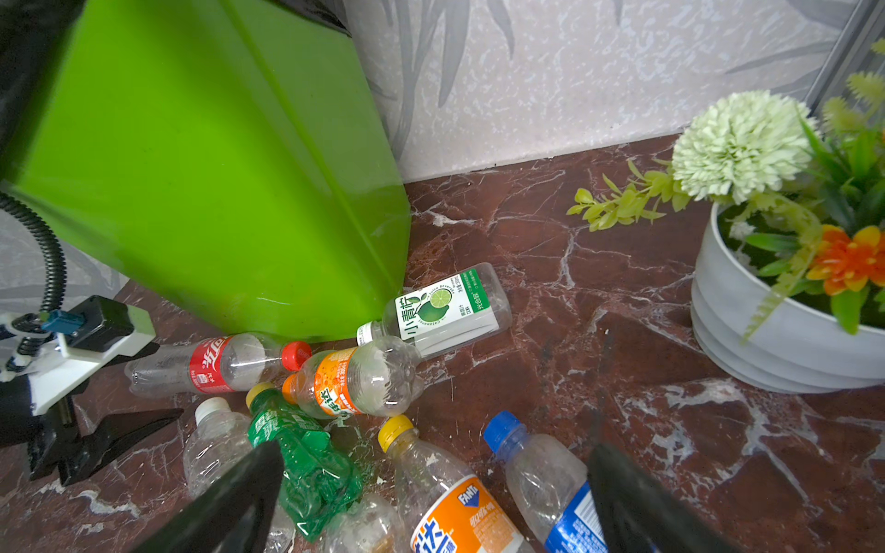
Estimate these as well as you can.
Which half of the frame is the better place to drop a tool that must not touch the red cap at (296, 350), left or right?
Answer:
Right.
Which answer, right or left, is the mistaken side of the gripper where the red cap at (296, 350) sits in the camera view?
Answer:
Right.
